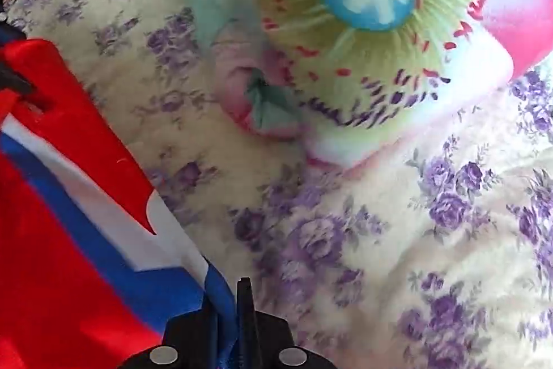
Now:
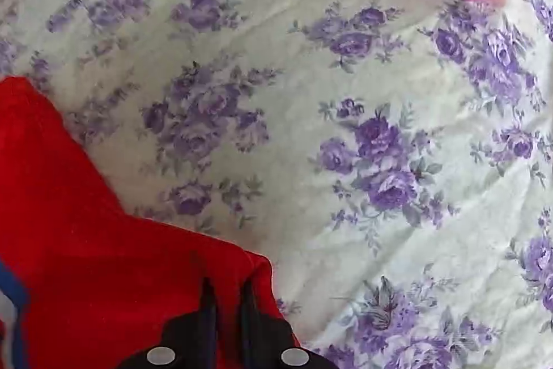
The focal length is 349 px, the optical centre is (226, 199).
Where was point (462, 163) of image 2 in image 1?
hidden
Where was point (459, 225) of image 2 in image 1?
out of view
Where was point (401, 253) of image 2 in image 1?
out of view
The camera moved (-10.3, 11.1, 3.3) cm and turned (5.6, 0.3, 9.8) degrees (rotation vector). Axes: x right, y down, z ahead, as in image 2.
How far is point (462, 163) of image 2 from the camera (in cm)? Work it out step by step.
In image 1: hidden, so can't triangulate
Estimated depth ≈ 13.0 cm
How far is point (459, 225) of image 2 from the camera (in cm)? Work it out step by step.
In image 1: out of view, so can't triangulate
Estimated depth ≈ 12.5 cm
